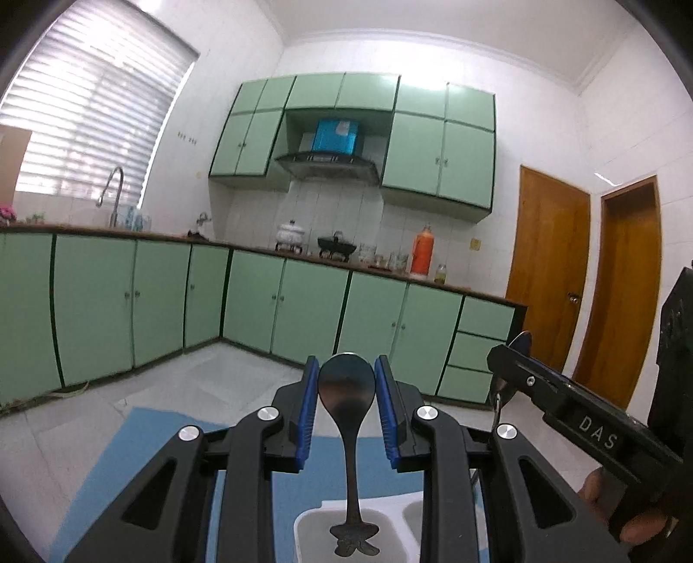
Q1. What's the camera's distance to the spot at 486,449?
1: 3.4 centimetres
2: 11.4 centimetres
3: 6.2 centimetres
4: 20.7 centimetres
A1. 3: 6.2 centimetres

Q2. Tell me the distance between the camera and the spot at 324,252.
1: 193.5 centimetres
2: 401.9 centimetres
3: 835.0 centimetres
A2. 1: 193.5 centimetres

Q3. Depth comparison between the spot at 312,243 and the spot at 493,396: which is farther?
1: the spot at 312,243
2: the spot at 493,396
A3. 1: the spot at 312,243

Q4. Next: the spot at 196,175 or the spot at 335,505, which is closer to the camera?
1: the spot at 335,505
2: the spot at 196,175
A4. 1: the spot at 335,505

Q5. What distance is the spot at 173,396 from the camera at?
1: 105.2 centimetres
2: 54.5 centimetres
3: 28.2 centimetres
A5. 1: 105.2 centimetres

